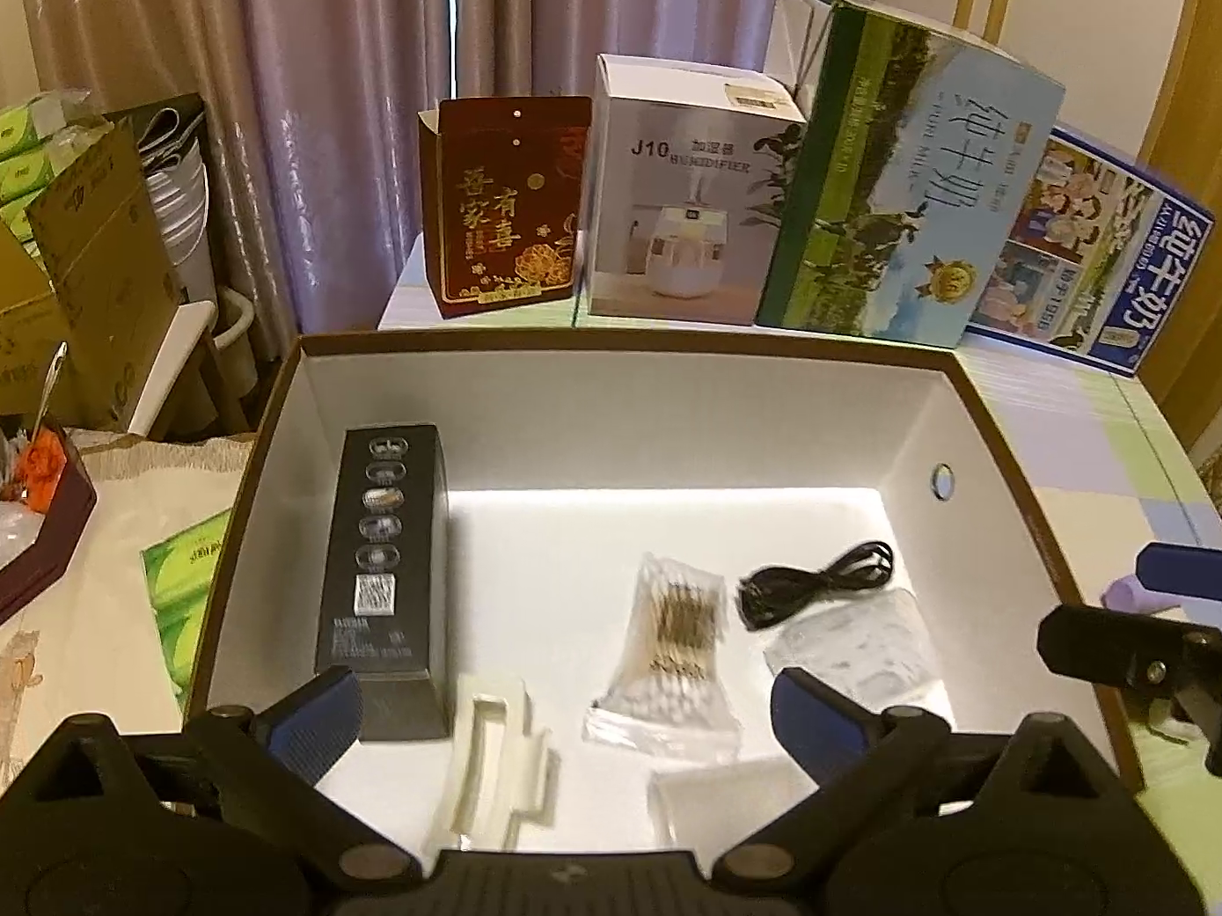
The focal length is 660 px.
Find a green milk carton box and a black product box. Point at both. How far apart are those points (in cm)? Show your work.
Green milk carton box: pixel (899, 192), depth ~ 39.0 cm
Black product box: pixel (386, 561), depth ~ 25.2 cm
Gap in the image plane ~ 40.0 cm
Depth gap = 39.0 - 25.2 = 13.8 cm
Straight-line distance = sqrt(gap in the image plane**2 + depth gap**2) = sqrt(40.0**2 + 13.8**2) = 42.3 cm
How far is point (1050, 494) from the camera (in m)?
0.41
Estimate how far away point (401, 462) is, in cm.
28.3
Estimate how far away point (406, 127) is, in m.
1.19
